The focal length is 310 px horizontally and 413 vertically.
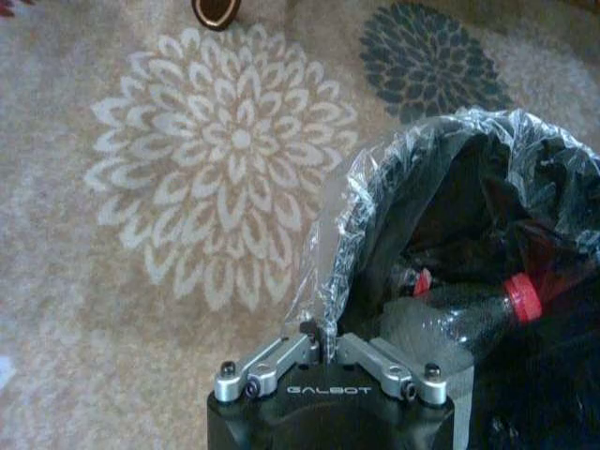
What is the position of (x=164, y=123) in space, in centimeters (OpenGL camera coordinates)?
(-22.5, 12.7, -49.0)

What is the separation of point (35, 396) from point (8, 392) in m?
0.025

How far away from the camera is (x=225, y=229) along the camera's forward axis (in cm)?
45.2

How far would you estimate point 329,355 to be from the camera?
16.1 cm

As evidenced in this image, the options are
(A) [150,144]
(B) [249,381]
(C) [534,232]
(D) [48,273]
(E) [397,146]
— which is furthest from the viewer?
(A) [150,144]

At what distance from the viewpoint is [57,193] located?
0.415 meters

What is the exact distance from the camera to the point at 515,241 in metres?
0.232

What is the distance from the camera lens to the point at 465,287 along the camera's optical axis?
257mm

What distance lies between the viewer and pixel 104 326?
37.4 centimetres

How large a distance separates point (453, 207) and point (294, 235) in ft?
0.908

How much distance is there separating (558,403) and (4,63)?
29.44 inches

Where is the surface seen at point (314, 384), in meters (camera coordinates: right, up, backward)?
(0.004, -0.051, -0.131)

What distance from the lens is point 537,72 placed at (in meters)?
0.776

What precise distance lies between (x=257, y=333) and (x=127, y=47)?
435mm

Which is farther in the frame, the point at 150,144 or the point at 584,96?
the point at 584,96

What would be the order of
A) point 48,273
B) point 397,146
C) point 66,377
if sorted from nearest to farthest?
point 397,146 < point 66,377 < point 48,273

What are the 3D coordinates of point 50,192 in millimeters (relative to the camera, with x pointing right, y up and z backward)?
(-347, 36, -413)

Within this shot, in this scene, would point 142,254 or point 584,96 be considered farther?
point 584,96

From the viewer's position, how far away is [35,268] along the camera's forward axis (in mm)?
378

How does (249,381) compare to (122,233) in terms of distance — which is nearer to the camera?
(249,381)

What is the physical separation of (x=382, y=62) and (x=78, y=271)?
2.034 feet

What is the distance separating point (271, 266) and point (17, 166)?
36.3 cm

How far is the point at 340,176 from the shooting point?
20.1cm
